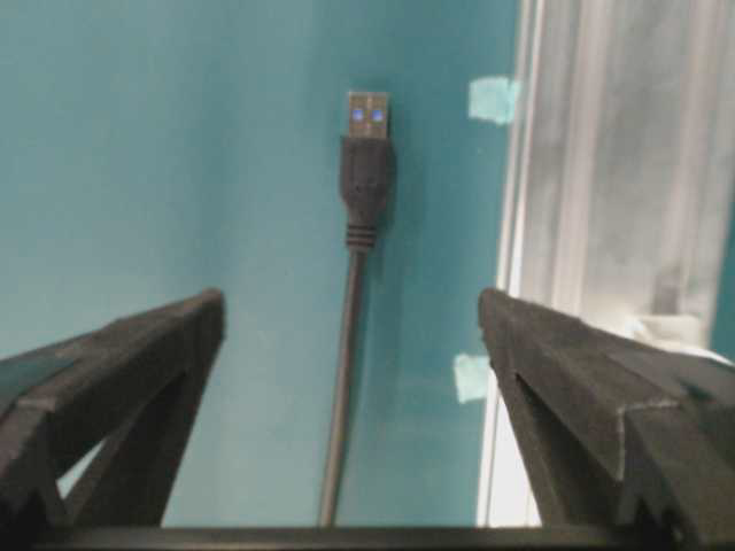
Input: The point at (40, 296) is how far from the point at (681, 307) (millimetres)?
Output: 204
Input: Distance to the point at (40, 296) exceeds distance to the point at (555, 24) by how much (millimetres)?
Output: 50
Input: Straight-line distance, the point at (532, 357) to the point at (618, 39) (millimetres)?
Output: 119
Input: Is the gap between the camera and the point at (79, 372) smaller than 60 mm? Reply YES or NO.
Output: NO
